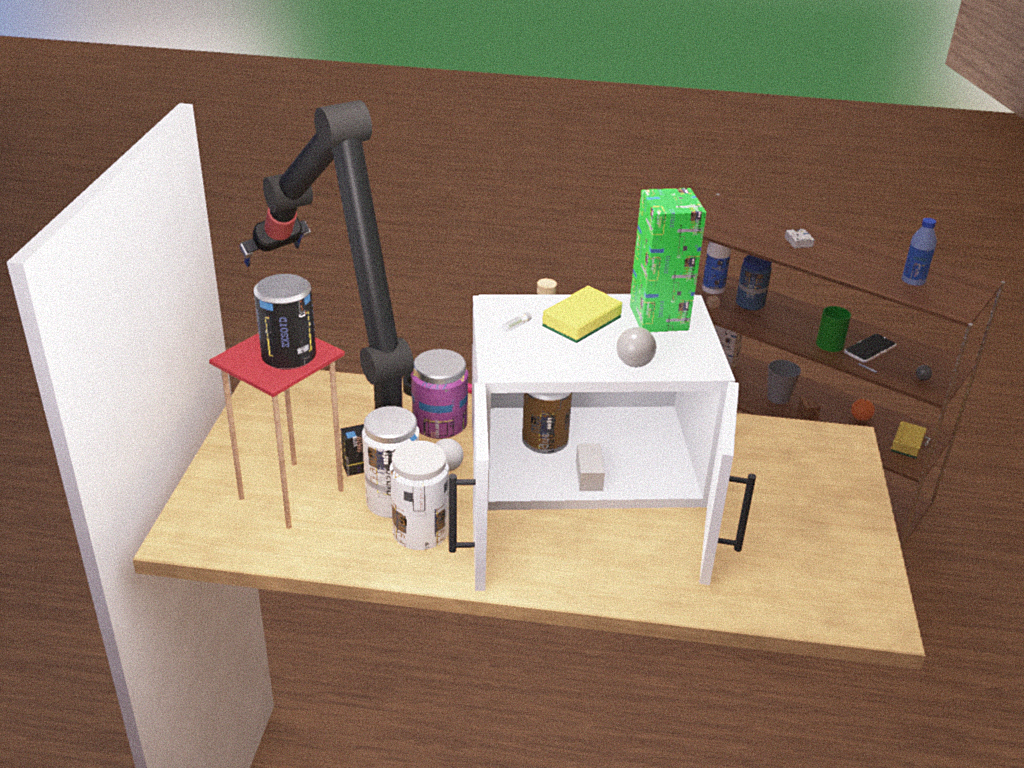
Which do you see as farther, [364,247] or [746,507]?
[364,247]

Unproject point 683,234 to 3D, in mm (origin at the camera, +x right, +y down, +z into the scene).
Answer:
(239, -208, 1543)

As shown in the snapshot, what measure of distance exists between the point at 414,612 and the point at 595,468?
1.228 metres

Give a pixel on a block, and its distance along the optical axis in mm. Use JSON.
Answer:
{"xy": [590, 467], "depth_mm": 1644}

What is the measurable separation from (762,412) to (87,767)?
1887 millimetres

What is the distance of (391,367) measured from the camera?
1663 millimetres

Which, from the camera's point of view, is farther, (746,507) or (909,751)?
(909,751)

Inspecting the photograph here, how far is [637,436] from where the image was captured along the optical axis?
69.76 inches

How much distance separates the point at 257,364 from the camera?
149.5cm

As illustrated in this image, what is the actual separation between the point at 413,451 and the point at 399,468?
40 millimetres

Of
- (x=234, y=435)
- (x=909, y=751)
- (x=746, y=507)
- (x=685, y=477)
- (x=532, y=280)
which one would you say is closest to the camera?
(x=746, y=507)

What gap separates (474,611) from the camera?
150.0cm

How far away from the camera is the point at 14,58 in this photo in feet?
19.595

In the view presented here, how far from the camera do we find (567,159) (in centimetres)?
507.9

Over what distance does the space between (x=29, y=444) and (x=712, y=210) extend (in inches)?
81.35

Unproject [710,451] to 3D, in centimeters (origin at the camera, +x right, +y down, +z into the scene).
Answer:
(28.6, 9.7, 160.1)

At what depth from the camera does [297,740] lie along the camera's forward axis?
2409 millimetres

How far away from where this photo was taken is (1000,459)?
3.317 meters

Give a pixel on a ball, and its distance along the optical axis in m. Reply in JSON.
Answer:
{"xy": [636, 347], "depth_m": 1.514}
